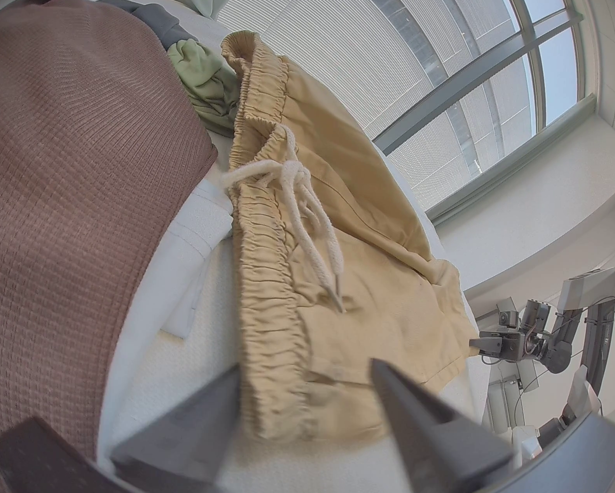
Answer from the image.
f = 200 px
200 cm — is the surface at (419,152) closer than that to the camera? yes
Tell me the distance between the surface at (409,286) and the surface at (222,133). 25.8 cm
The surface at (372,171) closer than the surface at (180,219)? no
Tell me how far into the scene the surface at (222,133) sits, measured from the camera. 15.9 cm
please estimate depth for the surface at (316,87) 14.0 cm
